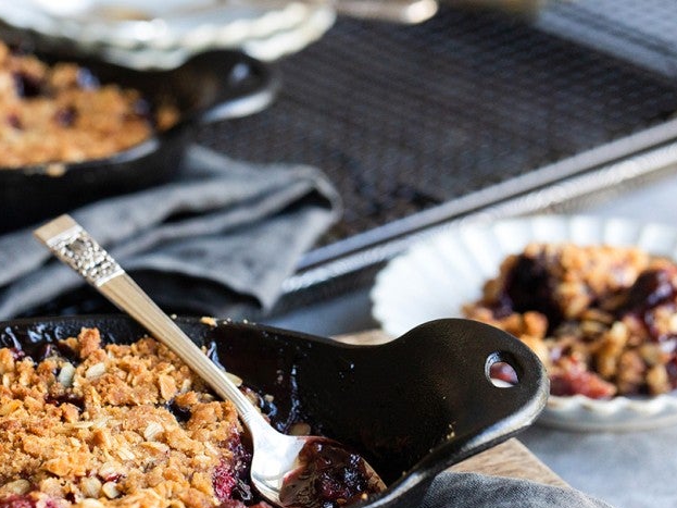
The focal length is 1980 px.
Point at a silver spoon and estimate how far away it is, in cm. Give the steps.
Pixel: (266, 441)
Endpoints: (51, 222), (367, 496)
Span in pixels = √((367 - 51)² + (496 - 222)²) = 418 px
True span ≈ 12.7 cm
Depth = focal length × true span / span in pixels = 1980 × 12.7 / 418 = 60.2 cm
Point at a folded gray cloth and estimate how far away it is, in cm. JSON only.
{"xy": [140, 234], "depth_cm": 81.0}
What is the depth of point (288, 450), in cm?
58.5
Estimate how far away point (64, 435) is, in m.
0.58
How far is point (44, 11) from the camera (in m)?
1.00
